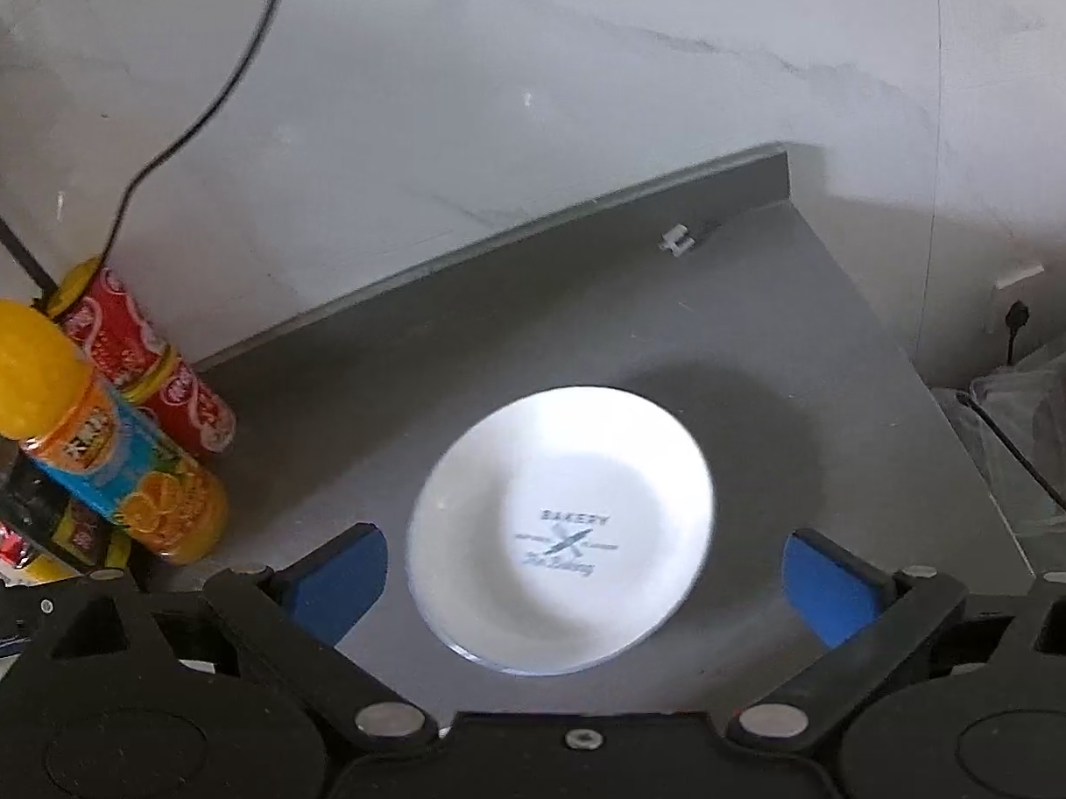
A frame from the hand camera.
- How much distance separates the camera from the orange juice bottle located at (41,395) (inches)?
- ~11.6 inches
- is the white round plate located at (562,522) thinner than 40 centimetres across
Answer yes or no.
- Yes
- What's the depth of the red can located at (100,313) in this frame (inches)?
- ~15.5 inches
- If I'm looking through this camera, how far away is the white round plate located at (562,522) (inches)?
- ~14.6 inches
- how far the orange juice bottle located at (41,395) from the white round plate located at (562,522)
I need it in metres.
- ~0.338 metres
